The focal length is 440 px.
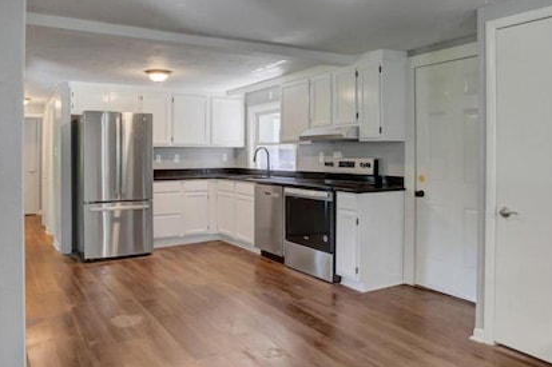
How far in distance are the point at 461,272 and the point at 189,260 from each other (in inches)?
112

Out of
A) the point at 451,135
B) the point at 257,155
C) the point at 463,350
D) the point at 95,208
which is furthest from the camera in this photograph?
the point at 257,155

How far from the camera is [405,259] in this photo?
14.2ft

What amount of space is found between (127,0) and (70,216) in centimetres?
358

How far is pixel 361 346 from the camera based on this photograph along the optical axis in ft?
9.60

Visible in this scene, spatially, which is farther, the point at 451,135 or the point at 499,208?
the point at 451,135

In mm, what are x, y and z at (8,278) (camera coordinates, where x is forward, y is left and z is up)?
(1980, 1241, -439)

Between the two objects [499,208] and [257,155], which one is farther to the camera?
[257,155]

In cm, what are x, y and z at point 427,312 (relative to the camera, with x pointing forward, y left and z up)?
(356, -117, -101)

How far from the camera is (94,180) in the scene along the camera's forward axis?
4.90 meters

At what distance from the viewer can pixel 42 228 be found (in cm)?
707

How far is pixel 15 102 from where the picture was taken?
1.96 m

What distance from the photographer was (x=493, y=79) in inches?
114

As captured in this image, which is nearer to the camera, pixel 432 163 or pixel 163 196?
pixel 432 163

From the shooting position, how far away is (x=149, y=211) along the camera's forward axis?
528 cm

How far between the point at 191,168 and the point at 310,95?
2.49 m

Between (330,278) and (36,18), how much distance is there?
10.7 ft

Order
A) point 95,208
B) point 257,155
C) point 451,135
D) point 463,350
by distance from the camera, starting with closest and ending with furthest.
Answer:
point 463,350 < point 451,135 < point 95,208 < point 257,155

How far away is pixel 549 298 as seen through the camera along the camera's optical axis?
2.73 meters

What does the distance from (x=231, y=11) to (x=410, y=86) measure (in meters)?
2.07

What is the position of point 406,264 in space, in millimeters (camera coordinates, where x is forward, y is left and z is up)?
(4314, -1241, -772)

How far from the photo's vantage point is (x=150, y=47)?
3625 mm

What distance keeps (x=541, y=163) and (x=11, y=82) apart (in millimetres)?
2940
